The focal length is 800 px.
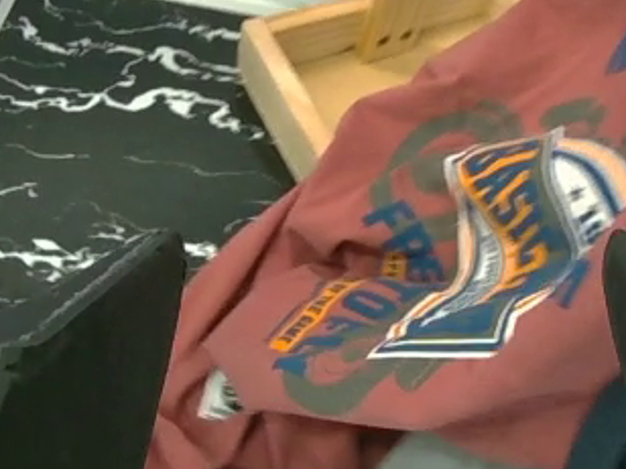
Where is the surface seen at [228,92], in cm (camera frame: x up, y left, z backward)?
(10.7, 6.3, -60.1)

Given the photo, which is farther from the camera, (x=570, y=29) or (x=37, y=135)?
(x=37, y=135)

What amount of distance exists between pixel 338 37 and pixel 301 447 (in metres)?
0.310

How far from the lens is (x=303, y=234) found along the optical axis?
1.506 ft

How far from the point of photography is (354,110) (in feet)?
1.476

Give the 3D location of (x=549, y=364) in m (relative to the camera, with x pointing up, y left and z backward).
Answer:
(-0.042, -0.076, -0.255)

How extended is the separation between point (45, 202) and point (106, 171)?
4.3cm

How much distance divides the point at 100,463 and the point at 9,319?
0.081ft

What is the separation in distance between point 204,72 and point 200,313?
210mm

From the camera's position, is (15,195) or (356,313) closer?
(356,313)

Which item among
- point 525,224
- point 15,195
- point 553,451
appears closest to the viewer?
point 553,451

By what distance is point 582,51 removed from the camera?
402 millimetres

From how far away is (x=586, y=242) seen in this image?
13.51 inches

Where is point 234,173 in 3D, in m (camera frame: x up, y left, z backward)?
(0.044, 0.054, -0.567)

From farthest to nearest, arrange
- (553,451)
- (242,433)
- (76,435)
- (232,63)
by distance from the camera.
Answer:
(232,63) → (242,433) → (553,451) → (76,435)

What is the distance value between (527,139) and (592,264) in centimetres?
17.7

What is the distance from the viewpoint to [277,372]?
1.245ft

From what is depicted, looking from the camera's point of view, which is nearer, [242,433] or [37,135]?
[242,433]

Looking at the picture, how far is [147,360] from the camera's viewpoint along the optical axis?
0.445ft

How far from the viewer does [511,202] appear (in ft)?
1.275

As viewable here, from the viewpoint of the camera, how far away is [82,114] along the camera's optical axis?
0.575 meters

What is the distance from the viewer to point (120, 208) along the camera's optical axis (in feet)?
1.785

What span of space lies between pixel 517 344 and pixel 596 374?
0.030 metres
